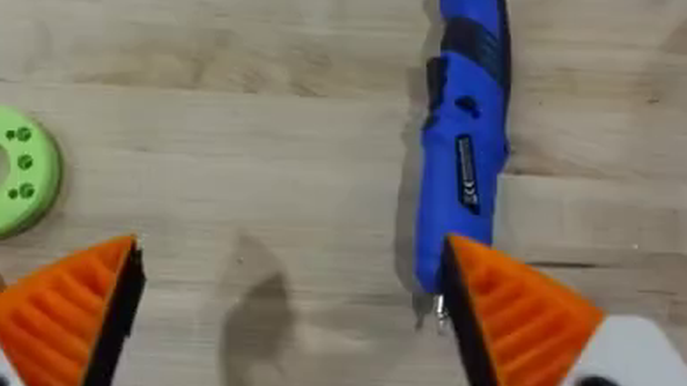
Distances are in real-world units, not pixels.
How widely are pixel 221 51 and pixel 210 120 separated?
5.0 centimetres

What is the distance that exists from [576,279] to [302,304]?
178mm

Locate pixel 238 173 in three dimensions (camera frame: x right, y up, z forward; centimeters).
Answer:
(-7.1, 1.3, 42.7)

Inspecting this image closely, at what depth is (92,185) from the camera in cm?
41.8

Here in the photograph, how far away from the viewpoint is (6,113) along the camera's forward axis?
0.403 meters

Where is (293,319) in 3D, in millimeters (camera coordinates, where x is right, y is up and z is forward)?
(-33, -82, 411)

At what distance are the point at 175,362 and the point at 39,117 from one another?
191 mm

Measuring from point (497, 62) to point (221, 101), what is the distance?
0.182m

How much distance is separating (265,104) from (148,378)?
0.195 meters

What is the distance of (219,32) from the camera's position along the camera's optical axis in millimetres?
447

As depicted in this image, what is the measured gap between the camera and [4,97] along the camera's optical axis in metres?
0.425

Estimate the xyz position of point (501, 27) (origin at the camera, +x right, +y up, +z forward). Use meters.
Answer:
(0.099, 0.106, 0.426)

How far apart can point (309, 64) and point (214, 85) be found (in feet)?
0.221

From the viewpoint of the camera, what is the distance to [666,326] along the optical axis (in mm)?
431

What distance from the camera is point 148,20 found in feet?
1.460

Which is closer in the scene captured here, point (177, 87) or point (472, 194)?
point (472, 194)

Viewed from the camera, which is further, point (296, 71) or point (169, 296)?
point (296, 71)

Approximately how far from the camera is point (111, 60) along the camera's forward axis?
43.7cm

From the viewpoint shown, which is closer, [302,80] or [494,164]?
[494,164]

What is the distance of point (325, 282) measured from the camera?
41.7 cm

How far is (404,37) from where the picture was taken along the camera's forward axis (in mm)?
456
